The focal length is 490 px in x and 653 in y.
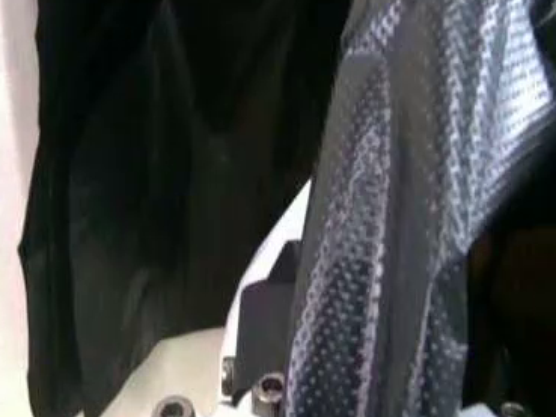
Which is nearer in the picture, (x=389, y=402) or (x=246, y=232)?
(x=389, y=402)

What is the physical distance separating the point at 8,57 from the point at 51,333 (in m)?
0.133

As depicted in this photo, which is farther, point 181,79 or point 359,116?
point 181,79

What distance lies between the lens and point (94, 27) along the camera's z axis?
261 millimetres

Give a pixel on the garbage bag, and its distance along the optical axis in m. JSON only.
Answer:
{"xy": [421, 133], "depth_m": 0.077}

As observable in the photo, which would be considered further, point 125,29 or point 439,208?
point 125,29

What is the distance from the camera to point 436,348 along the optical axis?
75 millimetres

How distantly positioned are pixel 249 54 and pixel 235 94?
0.025 metres

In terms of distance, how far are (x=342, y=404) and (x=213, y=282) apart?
349 mm

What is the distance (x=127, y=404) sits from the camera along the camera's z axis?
16.38 inches

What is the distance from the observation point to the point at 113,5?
26.6cm

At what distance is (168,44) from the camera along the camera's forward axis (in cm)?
33.1

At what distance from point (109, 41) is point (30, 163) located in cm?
10.2

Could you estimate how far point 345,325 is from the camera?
0.261 feet

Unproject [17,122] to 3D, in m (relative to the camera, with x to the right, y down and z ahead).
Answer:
(-0.171, -0.042, 0.320)

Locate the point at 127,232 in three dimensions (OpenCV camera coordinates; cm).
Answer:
(-10.4, 1.3, 33.5)

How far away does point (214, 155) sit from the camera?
38.4 cm

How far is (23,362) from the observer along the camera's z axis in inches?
14.05
